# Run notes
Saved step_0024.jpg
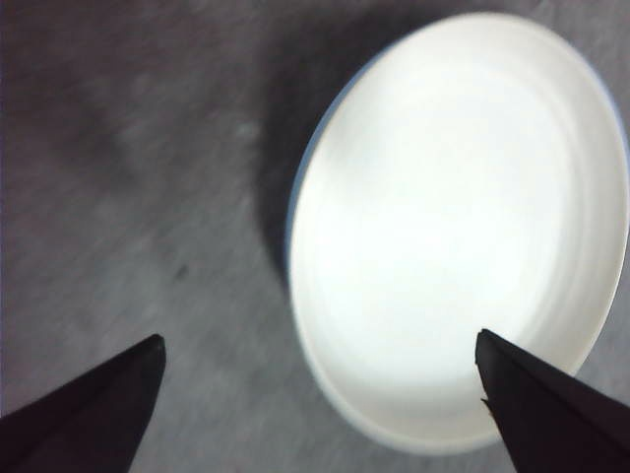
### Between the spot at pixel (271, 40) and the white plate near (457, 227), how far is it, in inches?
5.0 inches.

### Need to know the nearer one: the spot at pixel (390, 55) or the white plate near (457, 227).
The spot at pixel (390, 55).

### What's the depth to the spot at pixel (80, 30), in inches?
6.5 inches.

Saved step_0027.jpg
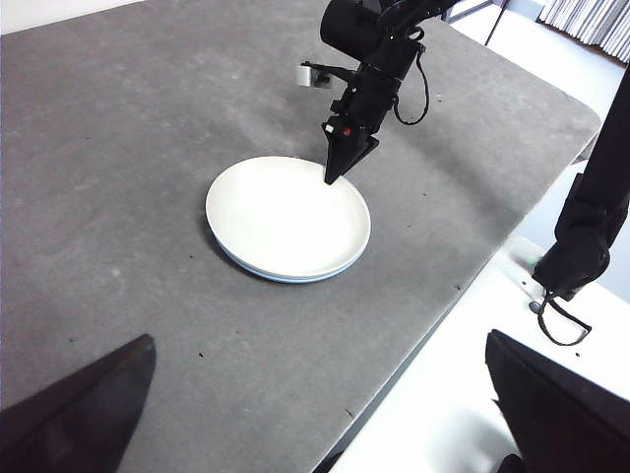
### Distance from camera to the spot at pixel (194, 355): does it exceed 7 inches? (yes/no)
Yes.

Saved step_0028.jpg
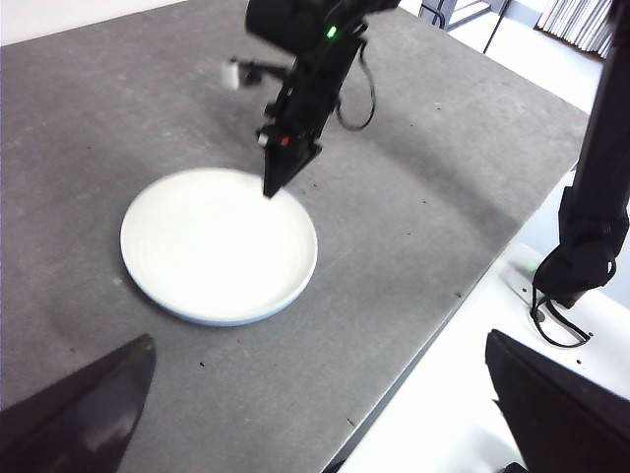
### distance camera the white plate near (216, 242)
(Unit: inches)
21.3 inches.

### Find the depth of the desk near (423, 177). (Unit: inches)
27.7 inches.

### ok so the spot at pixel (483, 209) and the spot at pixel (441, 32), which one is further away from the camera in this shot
The spot at pixel (441, 32).

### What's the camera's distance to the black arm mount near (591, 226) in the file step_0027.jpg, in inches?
19.8 inches.

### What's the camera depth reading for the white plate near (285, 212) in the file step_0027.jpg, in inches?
22.8 inches.

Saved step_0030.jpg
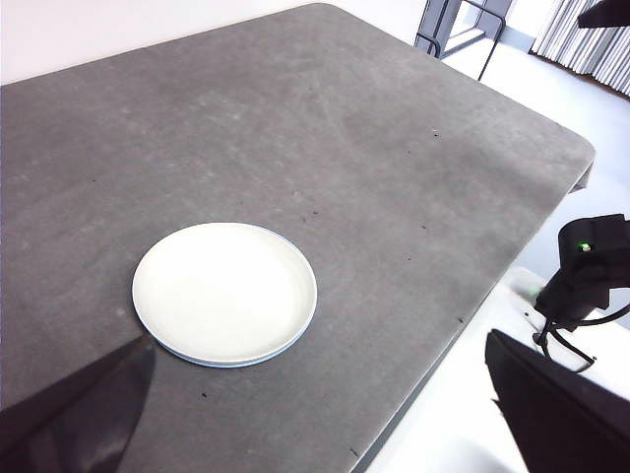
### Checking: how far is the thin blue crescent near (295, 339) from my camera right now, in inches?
19.9 inches.

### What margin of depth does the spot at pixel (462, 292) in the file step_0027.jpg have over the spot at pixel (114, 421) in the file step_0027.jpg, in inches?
18.3 inches.

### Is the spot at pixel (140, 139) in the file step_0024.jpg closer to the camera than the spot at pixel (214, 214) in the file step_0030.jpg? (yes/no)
Yes.

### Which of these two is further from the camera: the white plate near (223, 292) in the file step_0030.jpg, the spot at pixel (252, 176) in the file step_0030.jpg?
The spot at pixel (252, 176) in the file step_0030.jpg.

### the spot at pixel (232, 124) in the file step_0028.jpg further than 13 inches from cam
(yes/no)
Yes.

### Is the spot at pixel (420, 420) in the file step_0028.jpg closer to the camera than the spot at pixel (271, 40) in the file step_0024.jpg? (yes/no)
No.

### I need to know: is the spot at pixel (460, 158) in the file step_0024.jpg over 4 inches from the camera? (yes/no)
Yes.

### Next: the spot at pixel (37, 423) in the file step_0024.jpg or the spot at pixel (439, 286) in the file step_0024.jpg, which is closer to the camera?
The spot at pixel (37, 423) in the file step_0024.jpg.

